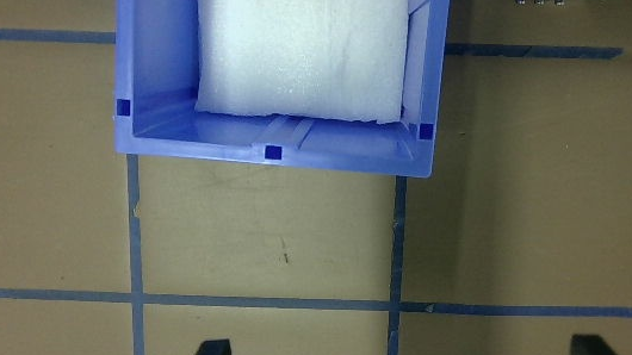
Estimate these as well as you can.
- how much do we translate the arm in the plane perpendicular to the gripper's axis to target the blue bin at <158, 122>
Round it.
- 15 centimetres to the left, 5 centimetres up
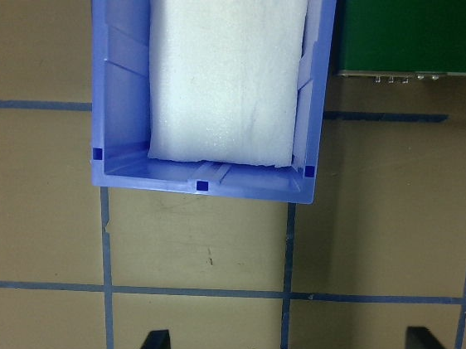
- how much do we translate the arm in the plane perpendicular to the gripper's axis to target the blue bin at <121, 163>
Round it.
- 15 centimetres to the left, 7 centimetres up
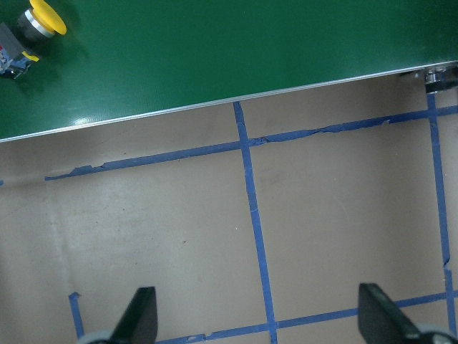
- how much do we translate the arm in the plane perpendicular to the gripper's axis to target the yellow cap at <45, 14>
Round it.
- 19 centimetres to the left, 19 centimetres up
